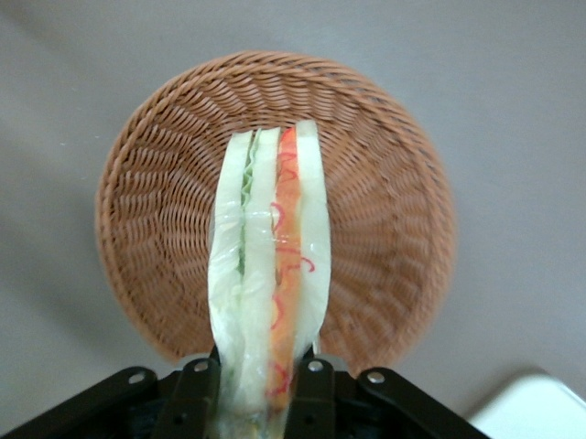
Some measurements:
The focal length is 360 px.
Question: How far is the spot at (x=482, y=77) from me, looking through this camera?
[a] 0.600 m [b] 0.423 m [c] 0.210 m [d] 0.298 m
Answer: d

Question: Give the depth of the spot at (x=490, y=314) relative to the camera.
[a] 0.159 m [b] 0.344 m [c] 0.233 m
Answer: b

Question: How far do you reckon the spot at (x=472, y=234) is from the spot at (x=500, y=379)?
[a] 0.073 m [b] 0.034 m [c] 0.157 m
Answer: c

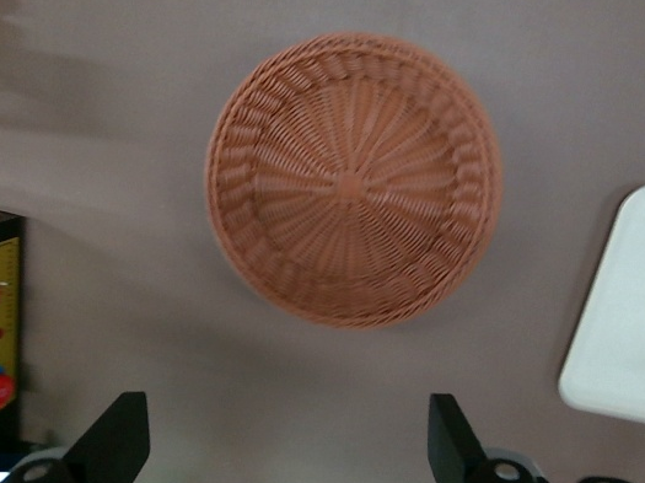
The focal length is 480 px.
Question: How far is the spot at (x=251, y=283) from me, looking through this camera?
[a] 0.512 m [b] 0.781 m
Answer: a

Question: Give the depth of the spot at (x=151, y=62) relative to the camera.
[a] 0.955 m [b] 0.521 m [c] 0.285 m [d] 0.155 m
Answer: b

Question: How far do you reckon the spot at (x=251, y=283) is from the spot at (x=103, y=470)?
[a] 0.063 m [b] 0.116 m [c] 0.394 m [d] 0.214 m
Answer: c

